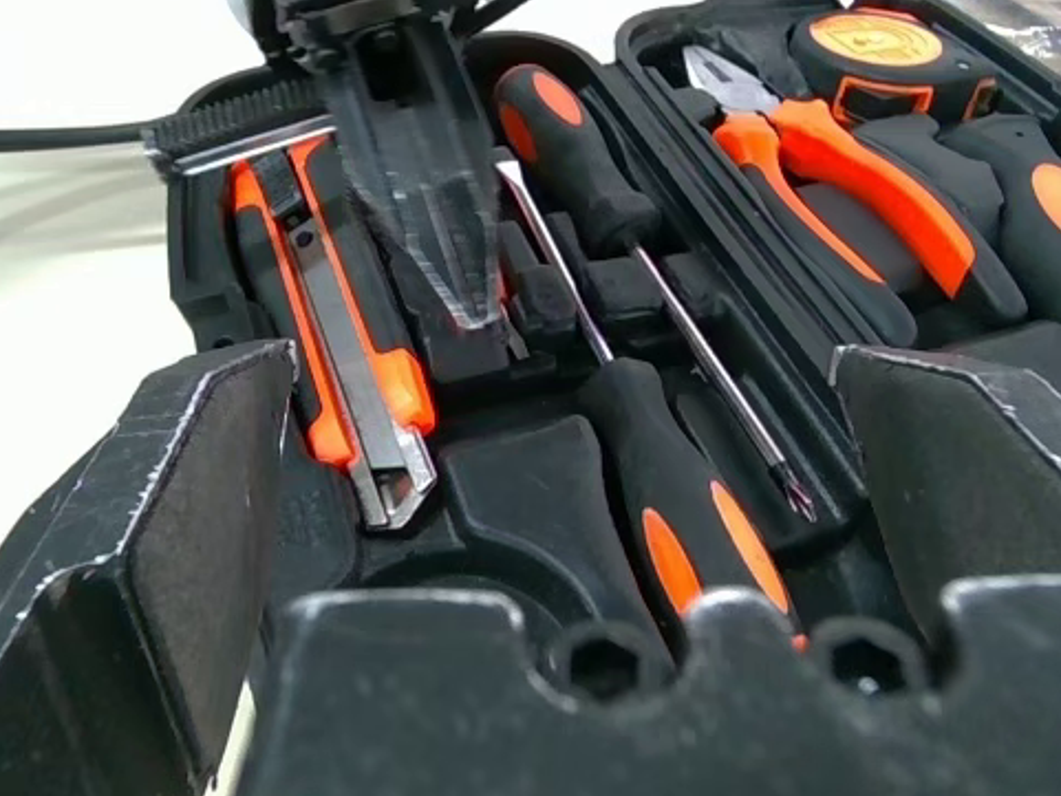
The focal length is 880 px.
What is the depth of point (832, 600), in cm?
18.6
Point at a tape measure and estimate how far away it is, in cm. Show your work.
Location: (879, 62)
Opposite edges: (801, 67), (991, 67)
Size in pixels = 991 - 801 = 190 px
True size ≈ 6.5 cm
Distance from the camera = focal length × true size / size in pixels = 880 × 6.5 / 190 = 30.1 cm
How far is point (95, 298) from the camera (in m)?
0.26
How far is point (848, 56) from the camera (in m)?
0.30
